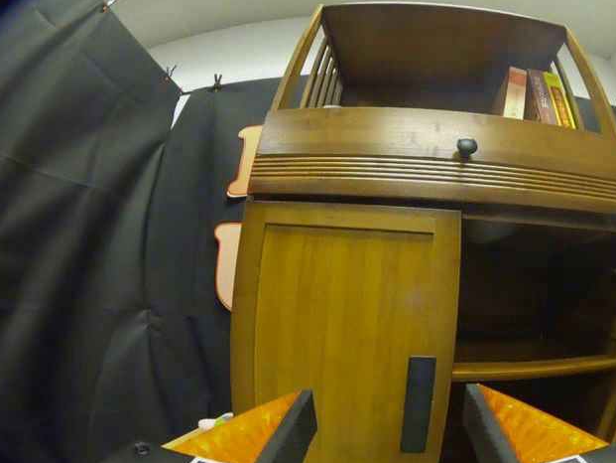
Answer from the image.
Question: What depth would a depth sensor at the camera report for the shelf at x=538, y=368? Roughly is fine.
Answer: roughly 267 millimeters

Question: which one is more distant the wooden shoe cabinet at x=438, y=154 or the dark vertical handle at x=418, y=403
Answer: the wooden shoe cabinet

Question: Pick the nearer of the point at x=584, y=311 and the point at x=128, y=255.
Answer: the point at x=584, y=311

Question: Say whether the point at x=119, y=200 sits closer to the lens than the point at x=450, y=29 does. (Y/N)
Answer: N

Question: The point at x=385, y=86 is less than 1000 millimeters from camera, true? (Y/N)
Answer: Y

